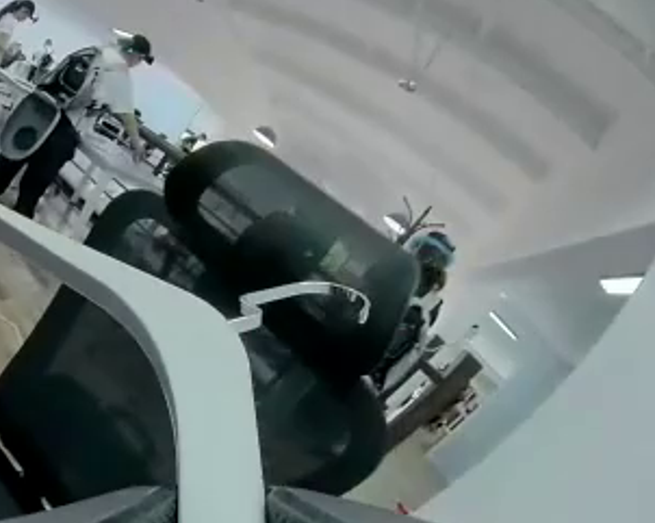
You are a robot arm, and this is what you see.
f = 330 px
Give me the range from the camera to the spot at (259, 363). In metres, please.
roughly 0.386 metres

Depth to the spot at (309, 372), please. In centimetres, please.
roughly 38.3 centimetres

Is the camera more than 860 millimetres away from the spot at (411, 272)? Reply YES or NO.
NO

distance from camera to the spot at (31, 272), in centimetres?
roughly 145.2 centimetres

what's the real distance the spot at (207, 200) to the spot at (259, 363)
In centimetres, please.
roughly 22.3 centimetres

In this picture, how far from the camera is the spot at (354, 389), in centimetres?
roughly 37.6 centimetres

